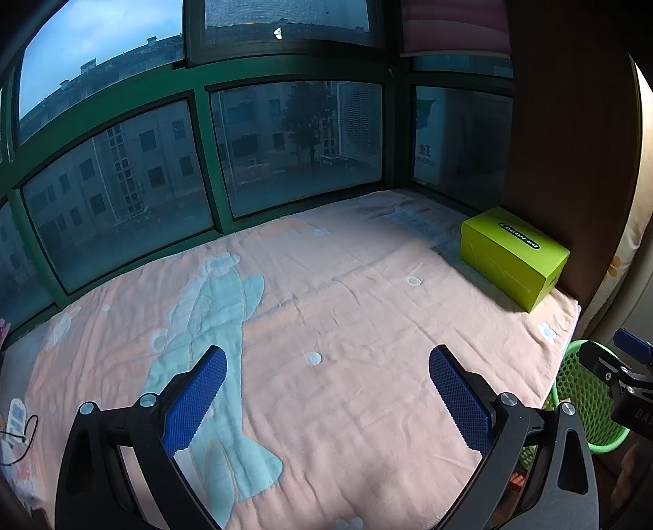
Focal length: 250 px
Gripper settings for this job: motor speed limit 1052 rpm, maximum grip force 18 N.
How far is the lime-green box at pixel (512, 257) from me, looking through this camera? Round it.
approx. 34 cm
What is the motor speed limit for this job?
The motor speed limit is 1052 rpm.
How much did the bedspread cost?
I can't tell its price from the photo.
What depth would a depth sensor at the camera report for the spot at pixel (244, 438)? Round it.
approx. 24 cm
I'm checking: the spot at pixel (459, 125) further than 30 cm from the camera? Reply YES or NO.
YES
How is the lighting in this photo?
It is fairly dim, with bluish daylight coming through the windows.
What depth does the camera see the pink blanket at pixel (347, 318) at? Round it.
approx. 39 cm
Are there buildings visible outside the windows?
Yes, there are.
